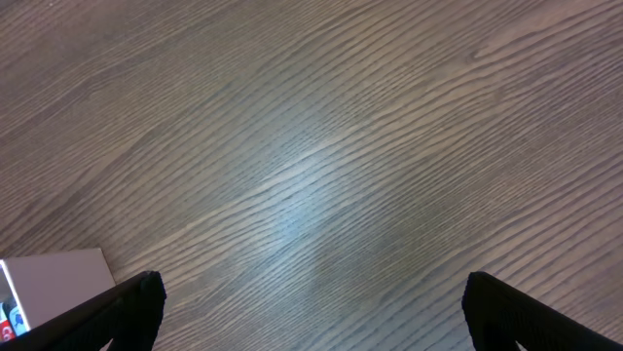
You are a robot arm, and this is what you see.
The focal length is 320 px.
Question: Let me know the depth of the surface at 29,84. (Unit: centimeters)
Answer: It's about 38.8 cm away.

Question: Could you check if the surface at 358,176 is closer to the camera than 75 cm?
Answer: Yes.

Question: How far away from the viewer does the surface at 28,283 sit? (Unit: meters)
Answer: Its depth is about 0.252 m.

